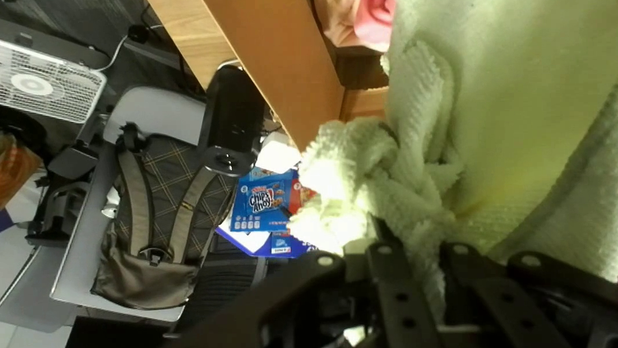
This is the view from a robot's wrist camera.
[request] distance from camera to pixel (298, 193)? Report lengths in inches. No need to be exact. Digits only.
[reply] 33
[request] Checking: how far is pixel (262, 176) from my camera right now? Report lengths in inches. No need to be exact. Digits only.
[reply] 35
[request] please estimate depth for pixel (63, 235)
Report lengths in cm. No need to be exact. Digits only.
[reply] 192
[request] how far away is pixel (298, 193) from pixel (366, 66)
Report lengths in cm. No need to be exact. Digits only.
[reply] 29
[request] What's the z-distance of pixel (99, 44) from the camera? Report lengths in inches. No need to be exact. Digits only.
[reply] 73
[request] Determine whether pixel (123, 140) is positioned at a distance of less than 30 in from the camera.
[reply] no
